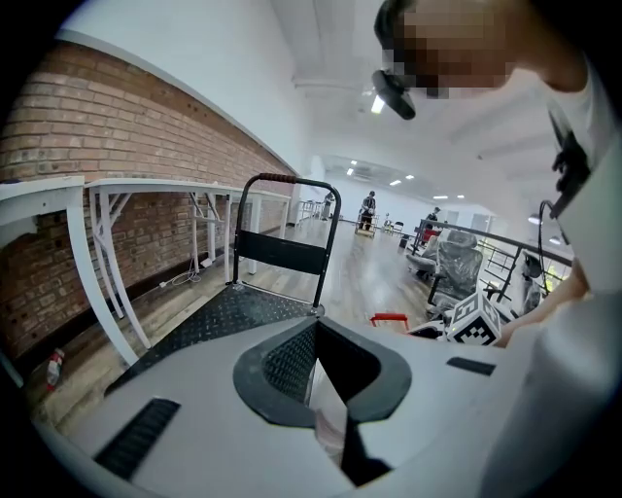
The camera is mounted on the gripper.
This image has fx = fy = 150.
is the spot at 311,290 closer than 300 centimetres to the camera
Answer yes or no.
Yes.

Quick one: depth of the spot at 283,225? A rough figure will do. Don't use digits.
One hundred ninety centimetres.

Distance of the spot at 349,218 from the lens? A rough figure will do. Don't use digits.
Five hundred seventy-five centimetres.

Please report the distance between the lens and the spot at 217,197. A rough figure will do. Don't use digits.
One hundred twenty-eight centimetres.

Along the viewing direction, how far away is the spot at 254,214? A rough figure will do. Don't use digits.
One hundred fourteen centimetres.

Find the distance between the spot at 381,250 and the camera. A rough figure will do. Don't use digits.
Three hundred twenty-four centimetres.

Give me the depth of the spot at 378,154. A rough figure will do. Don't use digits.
Three hundred twenty-five centimetres.

